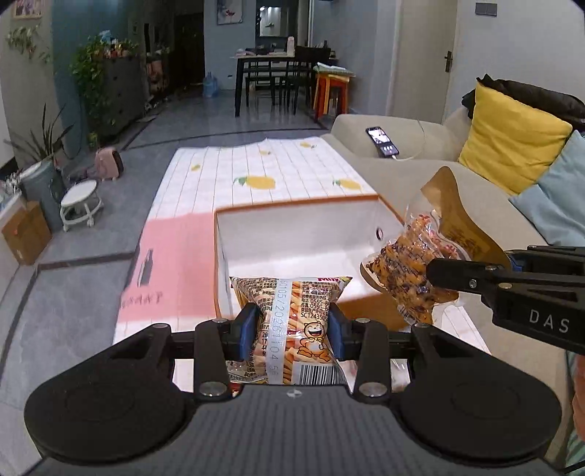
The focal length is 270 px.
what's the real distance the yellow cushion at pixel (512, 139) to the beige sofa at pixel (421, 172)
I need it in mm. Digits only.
418
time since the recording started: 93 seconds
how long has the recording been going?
93 seconds
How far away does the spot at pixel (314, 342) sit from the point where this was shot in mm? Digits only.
123
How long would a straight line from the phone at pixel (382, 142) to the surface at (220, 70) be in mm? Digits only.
4428
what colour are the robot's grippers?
black
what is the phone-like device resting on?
it's resting on the sofa.
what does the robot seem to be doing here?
it seems to be packing snack bags into an open box, or taking them out.
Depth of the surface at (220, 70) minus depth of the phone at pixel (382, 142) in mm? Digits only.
3071
